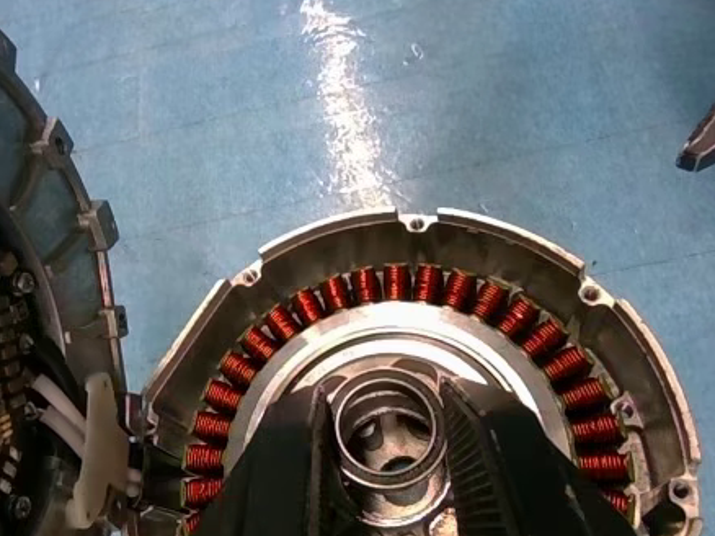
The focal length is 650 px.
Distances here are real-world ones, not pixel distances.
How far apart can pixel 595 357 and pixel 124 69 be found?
16.0cm

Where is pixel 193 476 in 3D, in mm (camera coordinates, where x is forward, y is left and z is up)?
(114, 30, -38)

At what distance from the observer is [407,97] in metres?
0.177

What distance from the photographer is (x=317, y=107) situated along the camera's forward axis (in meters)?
0.180

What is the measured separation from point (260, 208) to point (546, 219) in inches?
2.80

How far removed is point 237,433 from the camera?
0.113 meters

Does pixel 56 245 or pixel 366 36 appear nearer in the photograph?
pixel 56 245

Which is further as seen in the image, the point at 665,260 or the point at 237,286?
the point at 665,260

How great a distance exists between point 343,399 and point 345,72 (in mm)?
107

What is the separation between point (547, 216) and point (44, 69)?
16.0 cm

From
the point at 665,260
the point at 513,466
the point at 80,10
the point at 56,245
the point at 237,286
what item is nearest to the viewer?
the point at 513,466

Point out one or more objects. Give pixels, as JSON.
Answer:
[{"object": "small silver ring", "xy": [389, 428]}]

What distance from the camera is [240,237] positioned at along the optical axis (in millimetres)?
165

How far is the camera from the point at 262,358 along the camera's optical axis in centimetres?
12.2

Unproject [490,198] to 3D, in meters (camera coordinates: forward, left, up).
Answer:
(0.160, -0.032, 0.017)

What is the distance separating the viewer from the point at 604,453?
10.5 centimetres

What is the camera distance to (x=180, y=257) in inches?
6.50

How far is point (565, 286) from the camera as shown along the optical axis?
11.5 centimetres
